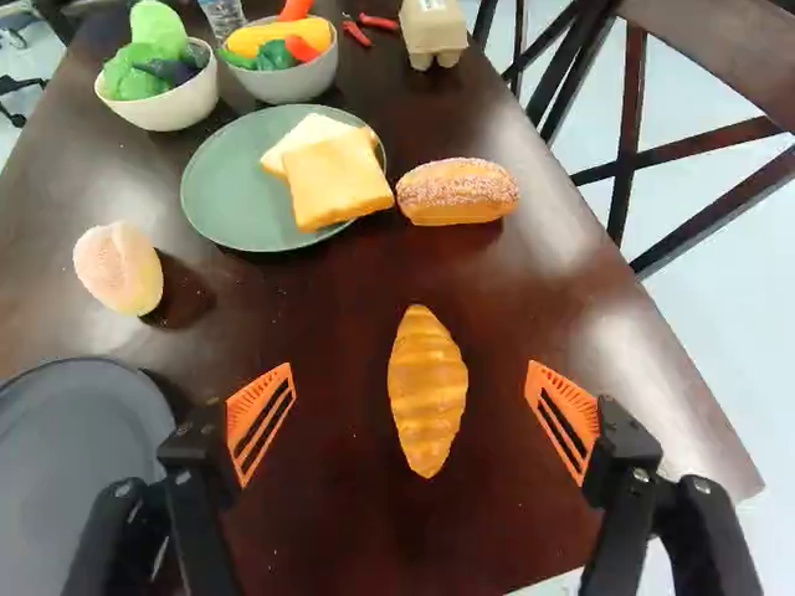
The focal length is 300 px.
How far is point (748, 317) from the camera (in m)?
1.041
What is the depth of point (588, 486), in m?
0.120
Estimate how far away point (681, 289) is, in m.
1.089
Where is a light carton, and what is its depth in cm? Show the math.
Pixel: (434, 26)
Opposite edges: (403, 36), (466, 31)
Size in pixels = sqrt((466 - 403)^2 + (36 - 31)^2) = 63 px
Actual size ≈ 9.8 cm
Distance = focal length * actual size / size in pixels = 300 * 9.8 / 63 = 46.7 cm
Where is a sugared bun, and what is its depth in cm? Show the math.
Pixel: (456, 193)
Opposite edges: (397, 195), (517, 187)
Size in pixels = sqrt((517 - 397)^2 + (195 - 187)^2) = 120 px
Actual size ≈ 12.9 cm
Distance = focal length * actual size / size in pixels = 300 * 12.9 / 120 = 32.2 cm
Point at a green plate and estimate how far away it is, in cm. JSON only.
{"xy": [224, 193], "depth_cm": 36.4}
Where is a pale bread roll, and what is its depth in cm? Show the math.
Pixel: (117, 267)
Opposite edges: (86, 231), (158, 304)
Size in pixels = sqrt((158 - 86)^2 + (304 - 231)^2) = 103 px
Actual size ≈ 9.6 cm
Distance = focal length * actual size / size in pixels = 300 * 9.6 / 103 = 28.0 cm
